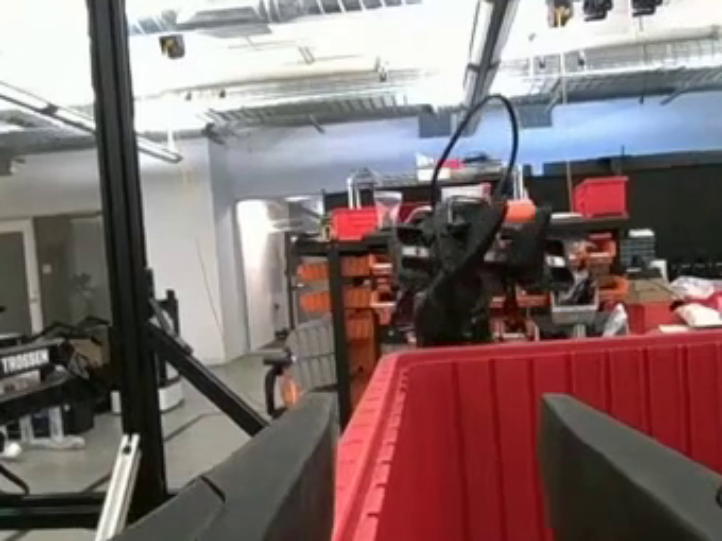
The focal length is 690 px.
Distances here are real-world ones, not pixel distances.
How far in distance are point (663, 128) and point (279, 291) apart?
3.204 m

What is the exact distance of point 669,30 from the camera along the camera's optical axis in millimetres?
4439

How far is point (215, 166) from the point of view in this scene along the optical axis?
18.332ft

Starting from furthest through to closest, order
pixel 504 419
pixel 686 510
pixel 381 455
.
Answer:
pixel 504 419, pixel 381 455, pixel 686 510

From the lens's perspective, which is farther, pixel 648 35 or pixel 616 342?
pixel 648 35

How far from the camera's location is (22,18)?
153.95 inches

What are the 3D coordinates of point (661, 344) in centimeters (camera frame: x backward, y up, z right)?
(-58.1, -6.4, 25.7)

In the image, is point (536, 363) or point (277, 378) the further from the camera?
point (277, 378)

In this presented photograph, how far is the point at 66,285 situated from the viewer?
530.4 cm

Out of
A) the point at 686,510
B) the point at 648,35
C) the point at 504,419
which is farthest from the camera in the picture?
the point at 648,35

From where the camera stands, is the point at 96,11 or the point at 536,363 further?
the point at 96,11

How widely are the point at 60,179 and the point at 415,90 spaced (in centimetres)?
277.3

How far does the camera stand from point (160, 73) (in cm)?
461.5

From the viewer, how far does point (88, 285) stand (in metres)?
5.316

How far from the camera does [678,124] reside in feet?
16.542

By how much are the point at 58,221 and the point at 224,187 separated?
1286 millimetres

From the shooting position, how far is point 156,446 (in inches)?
30.51

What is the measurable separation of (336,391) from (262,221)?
3.117m

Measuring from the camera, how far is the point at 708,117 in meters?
5.020

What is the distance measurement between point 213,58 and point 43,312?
2366mm

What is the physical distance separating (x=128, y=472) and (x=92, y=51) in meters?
0.462

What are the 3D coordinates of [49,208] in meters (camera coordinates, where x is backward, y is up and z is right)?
(-5.299, 0.468, -2.384)

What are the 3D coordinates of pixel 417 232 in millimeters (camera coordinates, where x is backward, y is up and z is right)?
(-645, 35, 53)
